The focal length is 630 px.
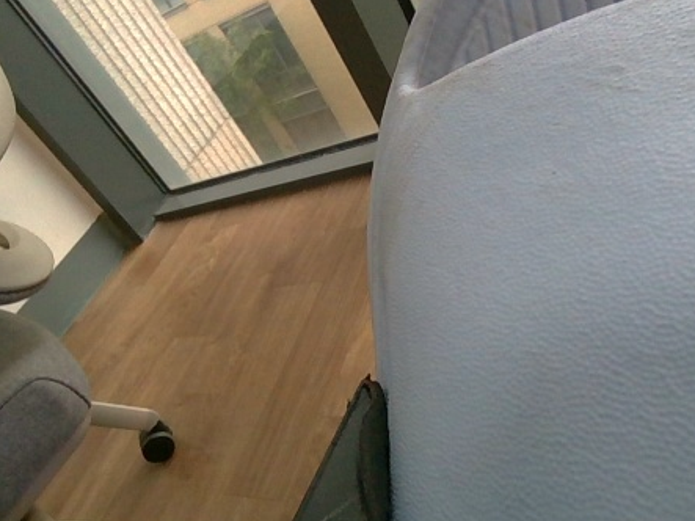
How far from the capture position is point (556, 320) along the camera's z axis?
66 mm

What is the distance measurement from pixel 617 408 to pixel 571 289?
0.013 meters

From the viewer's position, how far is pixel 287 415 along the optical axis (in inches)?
35.84

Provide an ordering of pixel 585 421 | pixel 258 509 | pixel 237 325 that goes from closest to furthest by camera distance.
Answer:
pixel 585 421 < pixel 258 509 < pixel 237 325

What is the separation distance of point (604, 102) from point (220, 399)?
1006mm

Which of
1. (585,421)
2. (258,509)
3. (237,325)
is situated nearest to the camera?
(585,421)

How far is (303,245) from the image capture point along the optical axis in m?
1.260

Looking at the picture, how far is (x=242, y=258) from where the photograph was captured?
1.355 meters

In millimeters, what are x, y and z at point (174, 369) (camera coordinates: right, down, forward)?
(-322, 203, 1158)

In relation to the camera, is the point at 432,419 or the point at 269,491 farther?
the point at 269,491

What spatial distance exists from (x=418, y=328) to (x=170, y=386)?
1.112 m

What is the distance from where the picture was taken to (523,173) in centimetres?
7.3

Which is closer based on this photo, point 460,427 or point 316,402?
point 460,427

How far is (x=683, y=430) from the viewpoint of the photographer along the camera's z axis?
0.194 ft

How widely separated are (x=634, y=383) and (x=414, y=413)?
0.084 ft

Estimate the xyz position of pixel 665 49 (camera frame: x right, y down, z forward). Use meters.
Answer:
(0.036, -0.024, 0.071)

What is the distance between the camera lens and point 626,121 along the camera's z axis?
6.9 centimetres

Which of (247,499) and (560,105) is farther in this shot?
(247,499)

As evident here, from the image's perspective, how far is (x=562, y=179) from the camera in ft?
0.230

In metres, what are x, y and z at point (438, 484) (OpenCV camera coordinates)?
(0.010, 0.025, 0.071)

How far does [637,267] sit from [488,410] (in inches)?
0.85

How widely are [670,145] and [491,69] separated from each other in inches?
1.02

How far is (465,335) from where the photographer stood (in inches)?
2.85
